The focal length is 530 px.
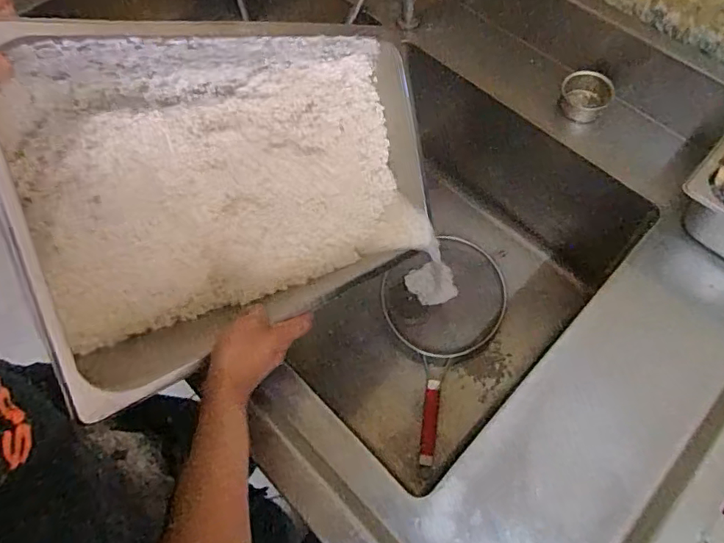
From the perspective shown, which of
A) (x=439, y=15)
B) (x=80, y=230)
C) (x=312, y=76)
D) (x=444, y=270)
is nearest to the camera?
(x=80, y=230)

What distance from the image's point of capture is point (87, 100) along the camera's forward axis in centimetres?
57.1

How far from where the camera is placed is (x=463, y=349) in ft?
3.039

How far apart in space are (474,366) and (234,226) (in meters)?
0.490

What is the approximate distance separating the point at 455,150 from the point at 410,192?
270 millimetres

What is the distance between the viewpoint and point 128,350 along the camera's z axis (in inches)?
23.29

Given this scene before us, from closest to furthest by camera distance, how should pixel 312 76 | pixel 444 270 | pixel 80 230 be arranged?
pixel 80 230 → pixel 312 76 → pixel 444 270

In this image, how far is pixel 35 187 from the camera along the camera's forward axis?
52.6 cm

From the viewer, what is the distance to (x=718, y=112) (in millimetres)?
676

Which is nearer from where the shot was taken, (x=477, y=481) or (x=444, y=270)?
(x=477, y=481)

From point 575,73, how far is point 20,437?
2.570ft

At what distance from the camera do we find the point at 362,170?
2.516ft

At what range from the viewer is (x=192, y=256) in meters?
0.626

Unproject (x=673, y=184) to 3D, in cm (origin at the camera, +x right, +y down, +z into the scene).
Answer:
(44.6, -12.4, 70.8)

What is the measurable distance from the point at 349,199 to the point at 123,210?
301 millimetres

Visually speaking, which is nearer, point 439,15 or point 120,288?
point 120,288

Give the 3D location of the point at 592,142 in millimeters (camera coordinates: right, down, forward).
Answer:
(352, -197, 762)

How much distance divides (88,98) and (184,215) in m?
0.155

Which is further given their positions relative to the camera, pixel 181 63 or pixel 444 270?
pixel 444 270

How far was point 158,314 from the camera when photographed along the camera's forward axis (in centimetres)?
60.0

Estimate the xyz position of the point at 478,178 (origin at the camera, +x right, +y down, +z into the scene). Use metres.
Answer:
(0.237, -0.188, 1.037)

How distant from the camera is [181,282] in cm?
61.8

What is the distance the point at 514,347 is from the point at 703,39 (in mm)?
556
